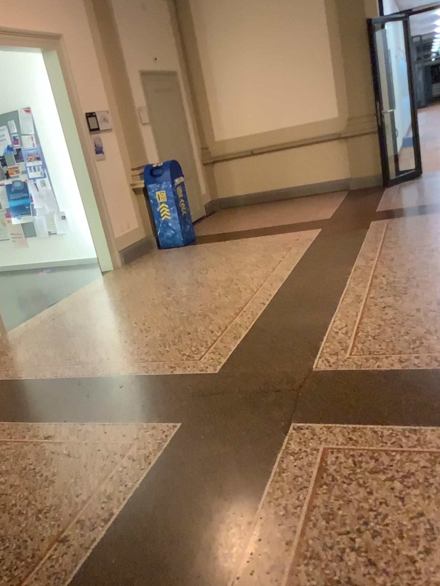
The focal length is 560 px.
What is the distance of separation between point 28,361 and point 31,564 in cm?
226

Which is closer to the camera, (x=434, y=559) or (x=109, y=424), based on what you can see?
(x=434, y=559)

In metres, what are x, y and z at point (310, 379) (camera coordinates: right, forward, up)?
(0.48, 2.97, -0.46)

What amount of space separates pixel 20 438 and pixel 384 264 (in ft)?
10.3

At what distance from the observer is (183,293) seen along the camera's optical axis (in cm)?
496

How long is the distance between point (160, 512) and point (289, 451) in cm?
60

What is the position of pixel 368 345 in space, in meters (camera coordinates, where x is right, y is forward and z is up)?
(0.85, 3.22, -0.30)

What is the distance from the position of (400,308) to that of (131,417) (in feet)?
6.13

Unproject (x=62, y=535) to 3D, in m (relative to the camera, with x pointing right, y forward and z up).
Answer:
(-0.61, 2.15, -0.95)

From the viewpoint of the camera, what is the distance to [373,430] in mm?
2406

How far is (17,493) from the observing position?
2479 mm

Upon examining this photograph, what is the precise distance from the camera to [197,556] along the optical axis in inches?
74.6

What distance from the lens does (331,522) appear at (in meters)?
1.95

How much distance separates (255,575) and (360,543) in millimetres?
362

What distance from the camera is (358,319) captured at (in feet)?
11.9

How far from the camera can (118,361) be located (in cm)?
379

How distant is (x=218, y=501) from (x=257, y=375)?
1086mm

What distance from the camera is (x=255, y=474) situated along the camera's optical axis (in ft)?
7.48

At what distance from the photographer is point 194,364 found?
3.49 metres
